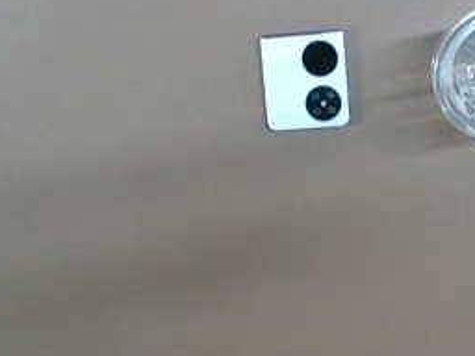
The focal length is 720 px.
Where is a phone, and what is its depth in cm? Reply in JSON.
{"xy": [307, 80], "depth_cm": 64.5}
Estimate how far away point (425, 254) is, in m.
0.669
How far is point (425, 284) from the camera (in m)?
0.675
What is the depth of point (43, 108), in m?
0.672
